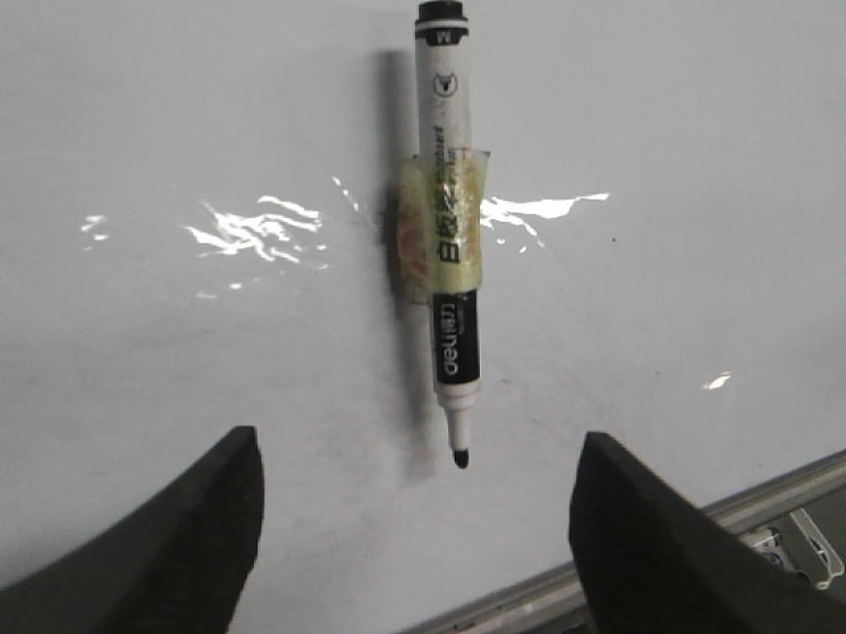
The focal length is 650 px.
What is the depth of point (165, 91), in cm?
17.2
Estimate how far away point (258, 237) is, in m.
0.190
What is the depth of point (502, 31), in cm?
21.5
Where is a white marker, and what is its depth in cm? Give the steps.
Position in the image: (454, 254)
Opposite edges: (428, 235), (478, 232)
Span in pixels = sqrt((478 - 428)^2 + (235 - 232)^2) = 50 px
Real span ≈ 1.5 cm
Depth = focal length * real span / span in pixels = 650 * 1.5 / 50 = 19.5 cm
